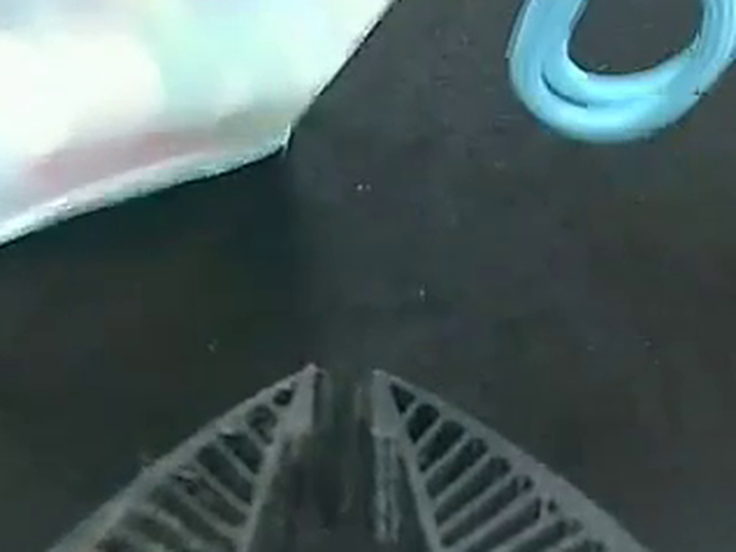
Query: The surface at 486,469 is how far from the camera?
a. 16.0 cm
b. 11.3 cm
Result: b. 11.3 cm
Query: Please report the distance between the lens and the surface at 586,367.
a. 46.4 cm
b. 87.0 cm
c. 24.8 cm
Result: c. 24.8 cm
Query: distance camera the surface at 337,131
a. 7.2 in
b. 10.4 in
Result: b. 10.4 in
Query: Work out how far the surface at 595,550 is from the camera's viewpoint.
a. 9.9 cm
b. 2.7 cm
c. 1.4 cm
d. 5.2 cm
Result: a. 9.9 cm
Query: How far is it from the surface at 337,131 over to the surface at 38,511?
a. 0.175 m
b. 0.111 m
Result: b. 0.111 m
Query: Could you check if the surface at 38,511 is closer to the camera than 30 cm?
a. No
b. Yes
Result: b. Yes
